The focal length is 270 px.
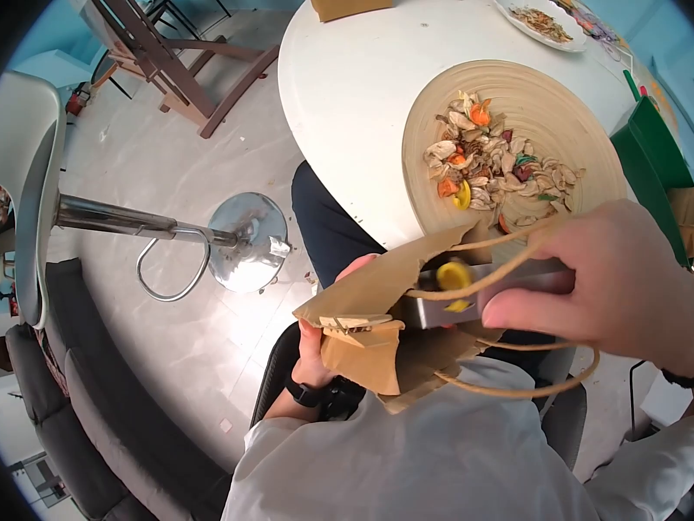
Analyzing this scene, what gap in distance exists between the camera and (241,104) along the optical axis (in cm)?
97.1

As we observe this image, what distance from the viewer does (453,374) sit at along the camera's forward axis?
0.459ft

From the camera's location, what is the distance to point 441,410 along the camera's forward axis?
28.8 cm

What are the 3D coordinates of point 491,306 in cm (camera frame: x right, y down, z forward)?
(7.2, 2.3, 11.7)

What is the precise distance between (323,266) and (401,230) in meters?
0.158

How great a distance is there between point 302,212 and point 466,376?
0.328 meters

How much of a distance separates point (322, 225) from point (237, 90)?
104.4 centimetres

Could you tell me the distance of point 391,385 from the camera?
0.127 m

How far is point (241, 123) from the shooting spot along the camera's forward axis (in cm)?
97.8

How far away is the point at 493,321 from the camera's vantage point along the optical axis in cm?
11.6

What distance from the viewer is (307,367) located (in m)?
0.283

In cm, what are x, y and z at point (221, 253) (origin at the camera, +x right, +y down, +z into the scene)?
(-47.1, -2.7, 92.7)

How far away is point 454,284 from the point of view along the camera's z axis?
152 mm

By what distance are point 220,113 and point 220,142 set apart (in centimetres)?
13.8

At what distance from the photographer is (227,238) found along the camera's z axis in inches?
35.31

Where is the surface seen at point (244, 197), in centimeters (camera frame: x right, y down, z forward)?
(-40.4, -24.9, 97.8)
